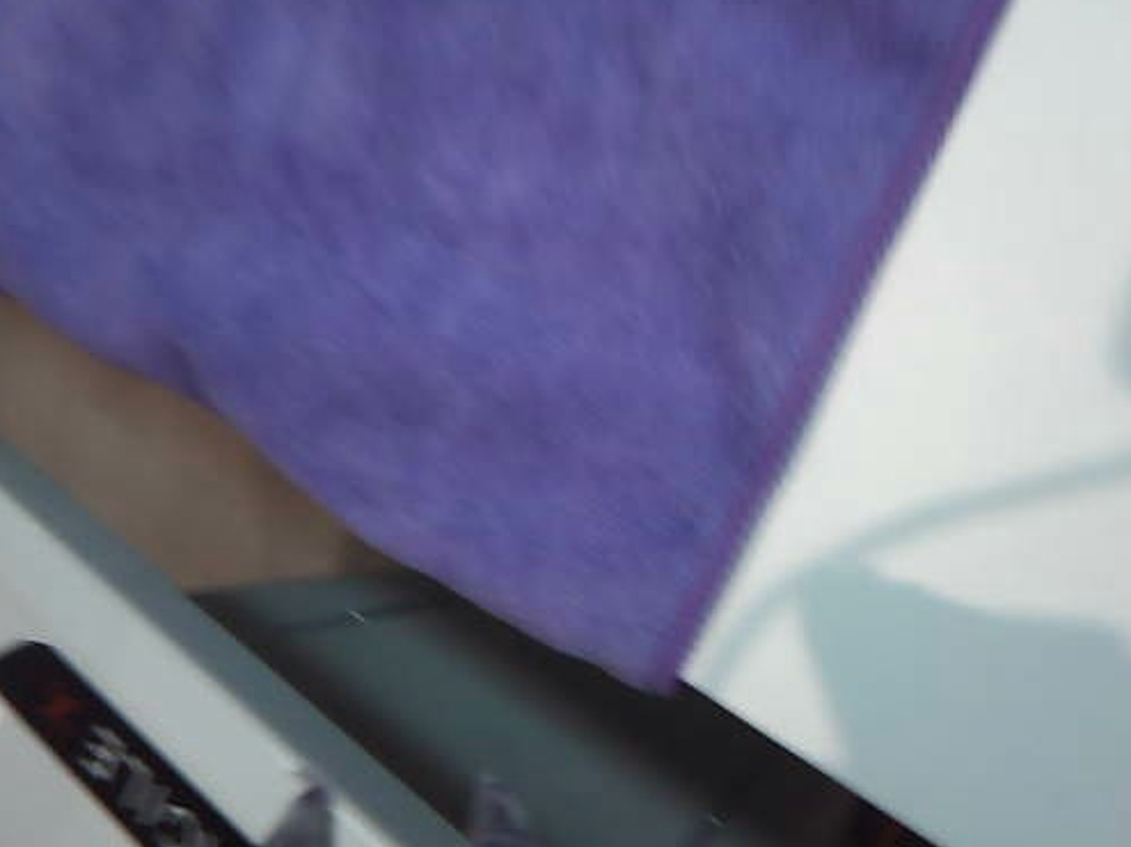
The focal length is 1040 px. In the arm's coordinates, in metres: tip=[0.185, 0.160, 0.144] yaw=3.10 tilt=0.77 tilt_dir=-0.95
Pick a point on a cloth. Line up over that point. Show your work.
Cloth: at (472, 184)
Where the gripper would land: (785, 603)
Error right in the image ≈ -0.072 m
Error up in the image ≈ 0.086 m
Image right, in the arm's axes = (cos(yaw), sin(yaw)) = (cos(3.10), sin(3.10)) = (-0.999, 0.042)
Image up, in the arm's axes = (-sin(yaw), cos(yaw)) = (-0.042, -0.999)
Move = error right × image right + error up × image up = -0.072 × (-0.999, 0.042) + 0.086 × (-0.042, -0.999) = (0.068, -0.089) m
Goal = tip + move = (0.185, 0.160) + (0.068, -0.089) = (0.253, 0.071) m
Length of the move = √(0.068² + (-0.089)²) = 0.112 m
Lined up to begin with (within 0.02 m)? 0.112 ≥ 0.02, so no
